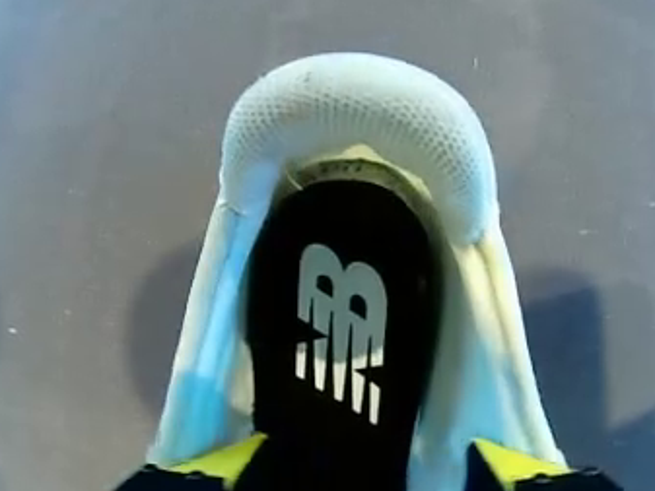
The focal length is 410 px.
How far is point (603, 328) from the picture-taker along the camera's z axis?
0.532 ft

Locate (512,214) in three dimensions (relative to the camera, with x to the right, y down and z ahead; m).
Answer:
(0.081, -0.015, 0.170)

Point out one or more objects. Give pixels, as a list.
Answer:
- black insole (339, 323)
- white shoe (358, 123)

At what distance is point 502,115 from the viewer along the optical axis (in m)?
0.174

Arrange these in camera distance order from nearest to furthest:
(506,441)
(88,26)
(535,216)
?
(506,441)
(535,216)
(88,26)

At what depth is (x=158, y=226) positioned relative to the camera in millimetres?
179

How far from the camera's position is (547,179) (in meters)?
0.170

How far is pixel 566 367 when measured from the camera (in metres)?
0.162

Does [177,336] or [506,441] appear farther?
[177,336]

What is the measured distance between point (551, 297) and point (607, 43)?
0.504 ft

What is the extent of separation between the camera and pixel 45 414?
176 mm

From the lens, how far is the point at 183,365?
3.70 inches

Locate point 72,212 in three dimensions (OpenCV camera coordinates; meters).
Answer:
(-0.132, -0.020, 0.183)

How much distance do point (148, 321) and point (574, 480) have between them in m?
0.176

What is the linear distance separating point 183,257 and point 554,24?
225 mm

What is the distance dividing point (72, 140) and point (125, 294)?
9.1cm

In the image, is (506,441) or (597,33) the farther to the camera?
(597,33)

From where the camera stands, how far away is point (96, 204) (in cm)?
18.2
